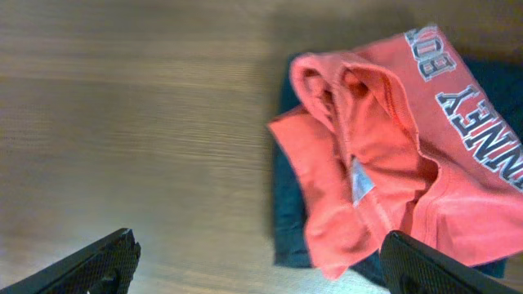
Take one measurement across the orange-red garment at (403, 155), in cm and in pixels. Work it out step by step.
Physical size ≈ 21.4 cm
Edge pixels: (299, 179), (513, 132)
Size in the image = √((513 - 299)² + (179 - 132)²) = 219 px
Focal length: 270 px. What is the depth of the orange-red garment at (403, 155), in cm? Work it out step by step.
Depth = focal length × physical size / size in the image = 270 × 21.4 / 219 = 26.4 cm
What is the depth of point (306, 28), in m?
0.350
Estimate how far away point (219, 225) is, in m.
0.347
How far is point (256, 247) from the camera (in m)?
0.341
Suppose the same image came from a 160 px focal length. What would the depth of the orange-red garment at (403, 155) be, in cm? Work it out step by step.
Depth = focal length × physical size / size in the image = 160 × 21.4 / 219 = 15.6 cm
